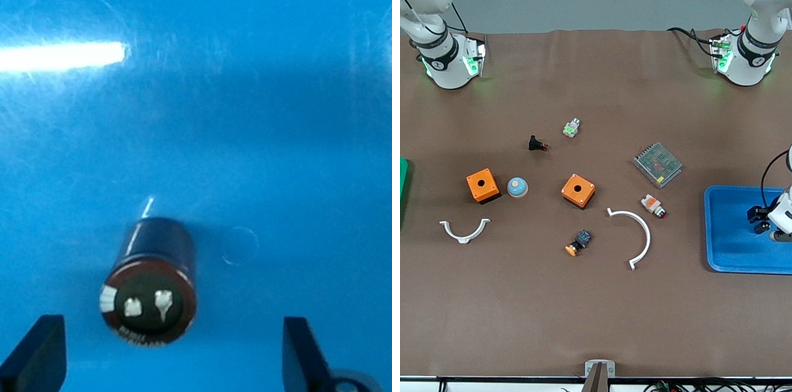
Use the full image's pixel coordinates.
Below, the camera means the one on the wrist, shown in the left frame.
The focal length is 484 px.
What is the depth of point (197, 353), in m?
0.202
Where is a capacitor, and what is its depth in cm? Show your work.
Pixel: (151, 284)
Edge pixels: (119, 260), (197, 298)
Span in the image = √((197 − 119)² + (298 − 260)²) = 87 px
Actual span ≈ 2.6 cm
Depth = focal length × actual span ÷ span in the image = 484 × 2.6 ÷ 87 = 14.5 cm
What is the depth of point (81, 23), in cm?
17.8
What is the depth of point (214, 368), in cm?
20.3
